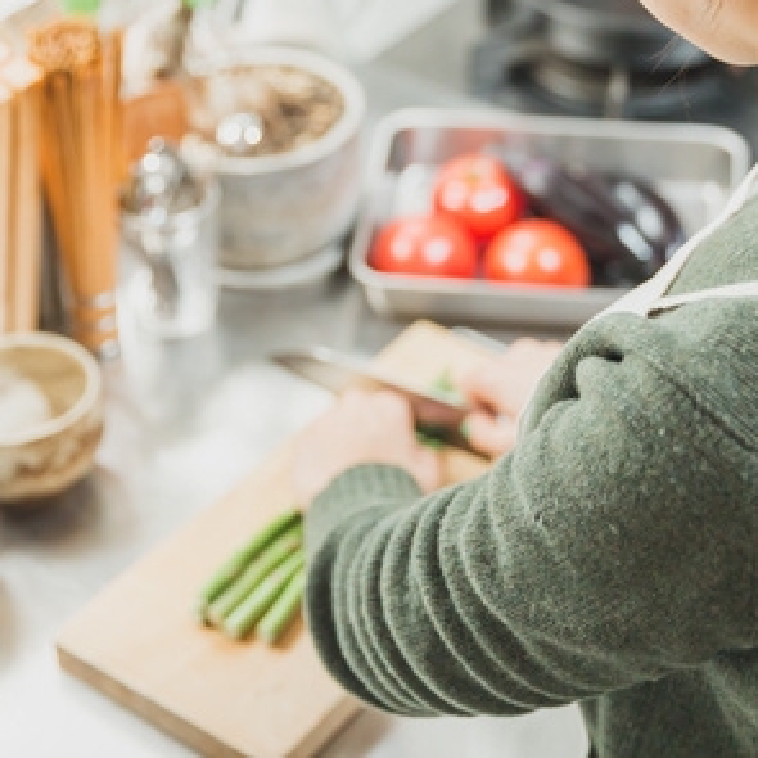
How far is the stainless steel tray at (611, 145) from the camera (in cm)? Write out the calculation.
Edges: (363, 168), (732, 193)
Physical size ≈ 30.7 cm
Size in the image = √((732 − 363)² + (193 − 168)²) = 370 px
Focal length ≈ 1790 px
Distance = focal length × physical size ÷ size in the image = 1790 × 30.7 ÷ 370 = 148.5 cm
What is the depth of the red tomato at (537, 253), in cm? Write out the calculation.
Edges: (482, 256), (590, 266)
Physical size ≈ 8.2 cm
Size in the image = √((590 − 482)² + (266 − 256)²) = 108 px
Distance = focal length × physical size ÷ size in the image = 1790 × 8.2 ÷ 108 = 135.9 cm
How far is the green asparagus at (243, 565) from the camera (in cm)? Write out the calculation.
Edges: (198, 608), (299, 511)
Physical size ≈ 8.7 cm
Size in the image = √((299 − 198)² + (608 − 511)²) = 140 px
Distance = focal length × physical size ÷ size in the image = 1790 × 8.7 ÷ 140 = 111.2 cm
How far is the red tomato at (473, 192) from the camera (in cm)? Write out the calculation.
Edges: (446, 161), (501, 231)
Physical size ≈ 7.0 cm
Size in the image = √((501 − 446)² + (231 − 161)²) = 89 px
Distance = focal length × physical size ÷ size in the image = 1790 × 7.0 ÷ 89 = 140.8 cm
